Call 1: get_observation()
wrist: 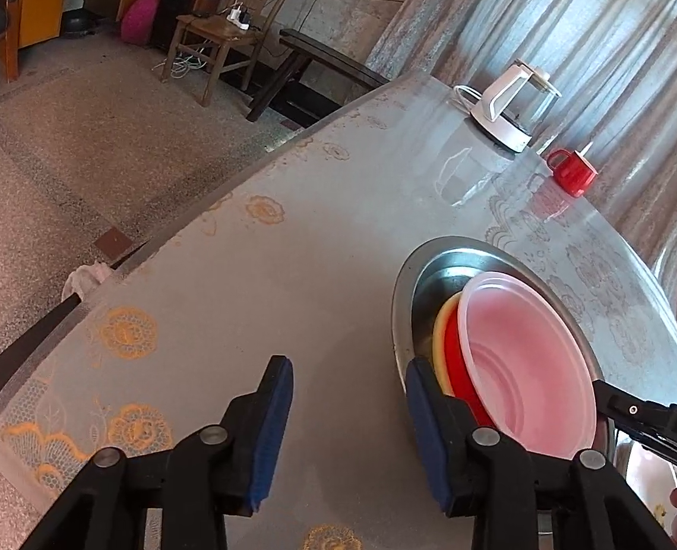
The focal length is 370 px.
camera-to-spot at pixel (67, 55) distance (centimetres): 148.7
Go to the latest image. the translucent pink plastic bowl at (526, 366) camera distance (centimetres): 19.9
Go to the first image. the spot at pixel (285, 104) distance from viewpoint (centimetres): 196.1
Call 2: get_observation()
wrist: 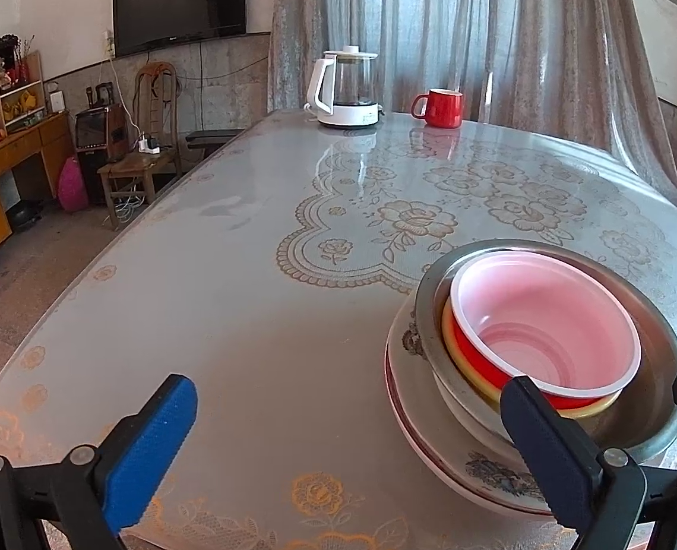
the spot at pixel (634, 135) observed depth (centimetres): 138.1
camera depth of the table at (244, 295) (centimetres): 29.5
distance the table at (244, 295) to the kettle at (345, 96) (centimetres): 56.3
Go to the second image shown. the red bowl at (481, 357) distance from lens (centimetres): 14.5
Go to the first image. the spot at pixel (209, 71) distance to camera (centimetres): 195.3
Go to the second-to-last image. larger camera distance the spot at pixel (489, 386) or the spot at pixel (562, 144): spot at pixel (562, 144)
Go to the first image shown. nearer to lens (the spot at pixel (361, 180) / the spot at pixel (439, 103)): spot at pixel (361, 180)
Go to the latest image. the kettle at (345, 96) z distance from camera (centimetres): 69.4
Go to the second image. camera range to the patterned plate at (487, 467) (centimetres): 13.8
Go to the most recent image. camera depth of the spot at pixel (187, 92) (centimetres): 195.7
